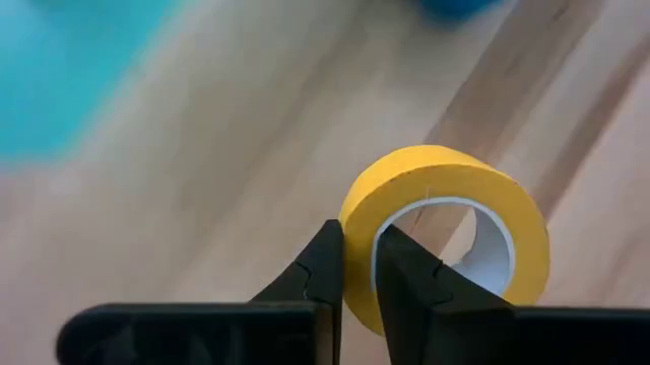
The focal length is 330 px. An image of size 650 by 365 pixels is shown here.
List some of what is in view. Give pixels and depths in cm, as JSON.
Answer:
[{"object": "yellow tape roll", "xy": [446, 228], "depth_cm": 18.3}]

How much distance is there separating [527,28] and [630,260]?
15.2 centimetres

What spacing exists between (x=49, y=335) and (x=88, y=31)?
0.495 feet

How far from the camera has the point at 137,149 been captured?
16.4cm

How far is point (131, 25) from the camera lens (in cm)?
16.4

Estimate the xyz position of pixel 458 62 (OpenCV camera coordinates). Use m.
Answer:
(0.074, -0.069, 0.184)

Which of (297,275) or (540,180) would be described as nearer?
(297,275)

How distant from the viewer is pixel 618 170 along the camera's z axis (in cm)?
19.6

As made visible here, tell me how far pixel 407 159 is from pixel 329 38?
0.352 feet

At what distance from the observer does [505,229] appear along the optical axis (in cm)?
9.5

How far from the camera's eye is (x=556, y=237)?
0.191m

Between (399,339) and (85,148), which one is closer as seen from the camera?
(399,339)

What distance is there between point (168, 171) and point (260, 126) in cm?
5.2

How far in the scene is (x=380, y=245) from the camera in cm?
9.0

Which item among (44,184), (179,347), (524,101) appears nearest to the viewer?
(179,347)

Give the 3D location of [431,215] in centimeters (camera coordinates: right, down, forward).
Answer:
(5.8, 1.7, 18.2)

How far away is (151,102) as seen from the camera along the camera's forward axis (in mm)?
165

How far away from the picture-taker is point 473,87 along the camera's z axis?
0.185 m
